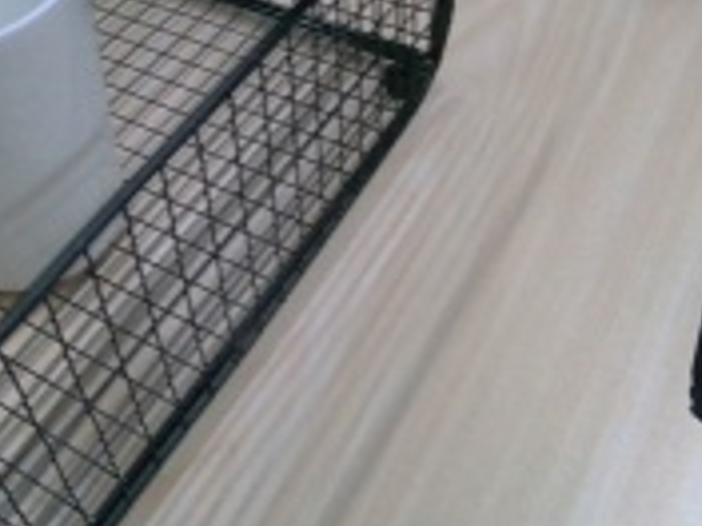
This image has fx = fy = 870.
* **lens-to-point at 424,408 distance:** 26cm
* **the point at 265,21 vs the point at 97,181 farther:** the point at 265,21
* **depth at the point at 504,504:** 25cm
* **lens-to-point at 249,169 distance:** 32cm
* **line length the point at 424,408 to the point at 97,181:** 12cm
